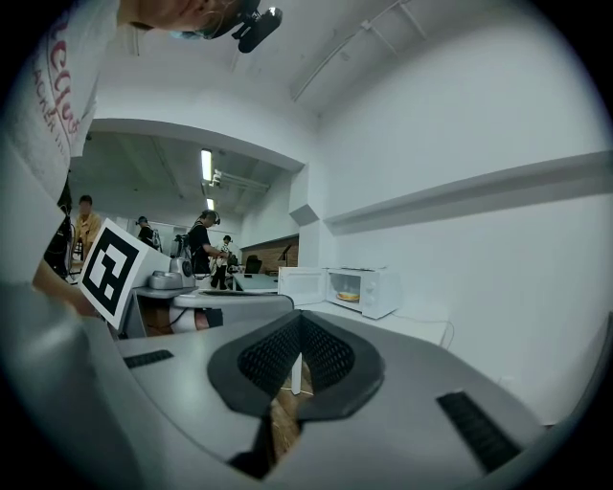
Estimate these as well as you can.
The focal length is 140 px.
**Depth of the microwave from the viewer in meters?**
0.70 meters

**Camera-to-spot at <346, 228> range in meters?**
1.39 meters

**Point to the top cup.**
Not in view

**Can you see the door?**
Yep

**The spot at <343, 151> to the spot at <349, 181>, how far in meters?**
0.37 meters

